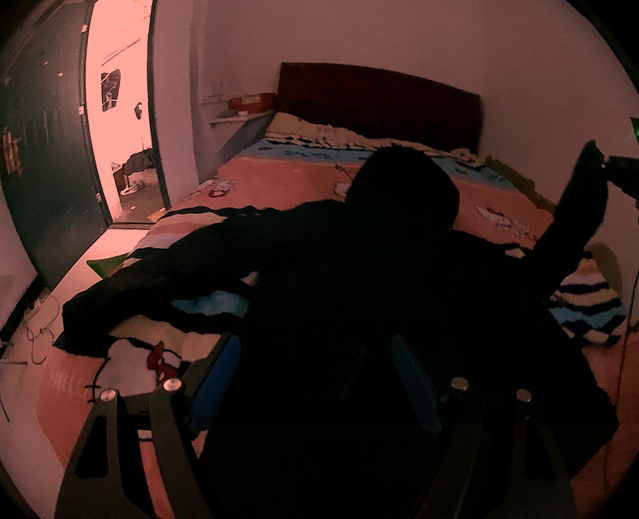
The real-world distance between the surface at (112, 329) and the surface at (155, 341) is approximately 0.077 m.
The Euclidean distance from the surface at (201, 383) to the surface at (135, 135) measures 2.821 m.
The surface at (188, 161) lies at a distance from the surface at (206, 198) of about 0.739 m.
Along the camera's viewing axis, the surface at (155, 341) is 0.257 m out.
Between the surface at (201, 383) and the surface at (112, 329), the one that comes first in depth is the surface at (201, 383).
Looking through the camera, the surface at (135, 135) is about 1.709 m away.
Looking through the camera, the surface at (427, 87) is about 1.187 m away.
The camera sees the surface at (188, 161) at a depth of 1.103 m.
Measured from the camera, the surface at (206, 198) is 0.610 m away.
